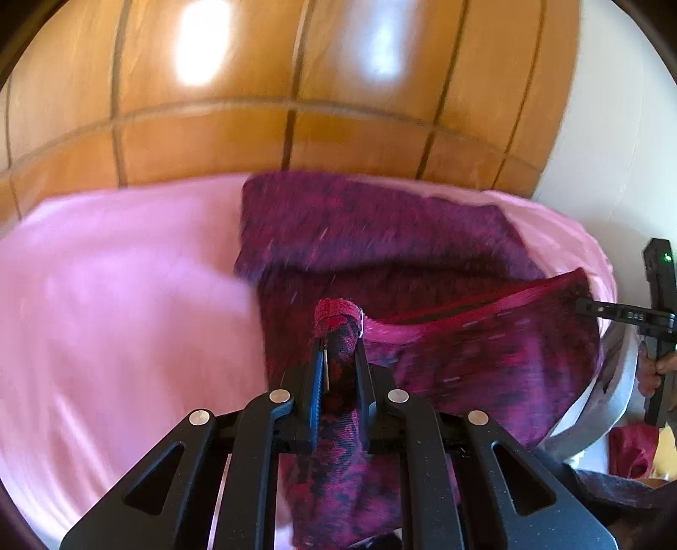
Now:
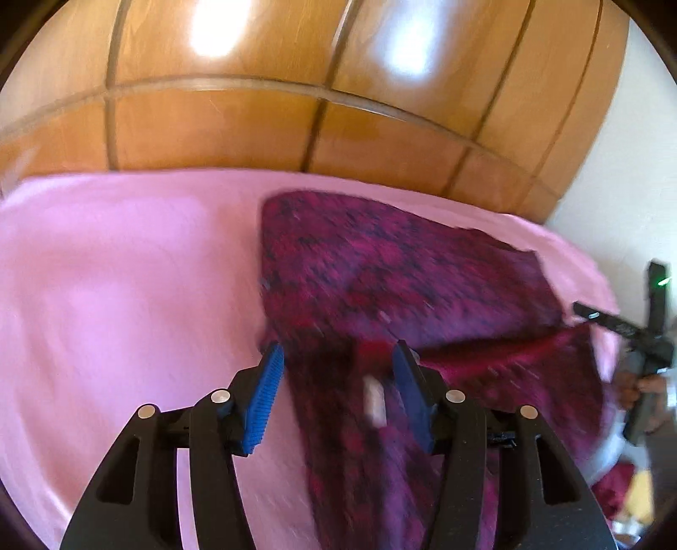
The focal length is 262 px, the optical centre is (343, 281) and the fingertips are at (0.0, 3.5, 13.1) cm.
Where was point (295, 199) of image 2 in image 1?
[266, 179]
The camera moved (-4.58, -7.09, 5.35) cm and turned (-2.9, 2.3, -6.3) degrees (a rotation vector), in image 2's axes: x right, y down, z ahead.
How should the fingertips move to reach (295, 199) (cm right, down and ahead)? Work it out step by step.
Same point in image 1: (266, 179)
Lens distortion: too large to triangulate
Depth ≈ 22.2 cm
Right of the camera ≈ -4.3 cm
Down from the camera ≈ -7.3 cm
From the fingertips = (right, down, depth) − fingertips = (-4.3, -7.3, 22.2) − (0.0, 3.5, 13.1) = (-4.3, -10.8, 9.1) cm
Between the fingers? no
